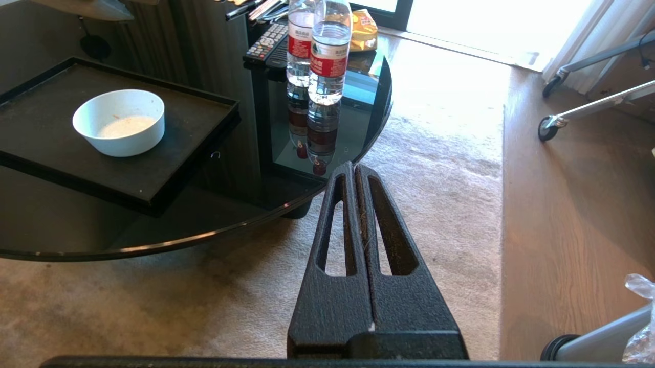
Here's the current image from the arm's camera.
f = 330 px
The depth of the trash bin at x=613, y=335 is 622mm.
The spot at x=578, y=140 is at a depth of 1340mm.
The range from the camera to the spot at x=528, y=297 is 877mm.
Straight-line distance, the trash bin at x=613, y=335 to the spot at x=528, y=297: 255mm.
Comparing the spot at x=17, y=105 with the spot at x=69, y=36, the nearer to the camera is the spot at x=17, y=105.
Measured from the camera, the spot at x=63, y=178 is 448mm away.
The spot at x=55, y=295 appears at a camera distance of 784mm.
